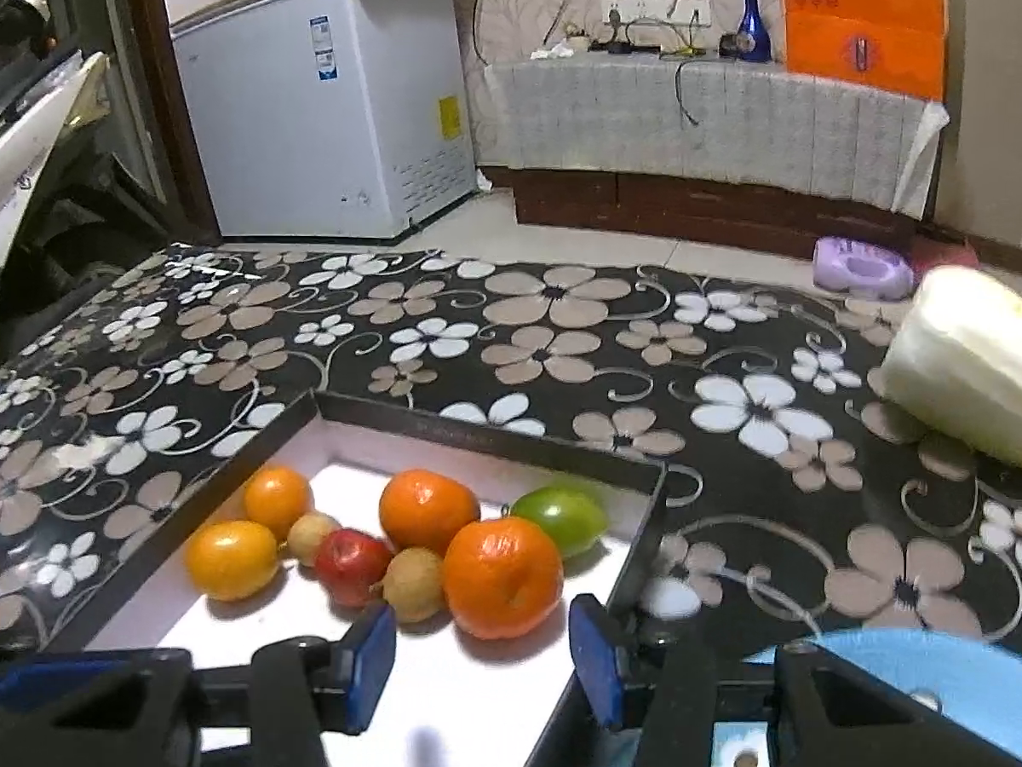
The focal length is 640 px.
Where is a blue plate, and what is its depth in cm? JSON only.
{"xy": [981, 702], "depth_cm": 14.6}
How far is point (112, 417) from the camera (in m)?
0.393
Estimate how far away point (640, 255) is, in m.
1.576
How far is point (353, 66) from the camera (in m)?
1.471
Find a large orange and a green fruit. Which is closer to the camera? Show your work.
Large orange: at (502, 578), depth ≈ 20.4 cm
Green fruit: at (562, 517), depth ≈ 23.4 cm
Depths: 20.4 < 23.4
Closer: large orange
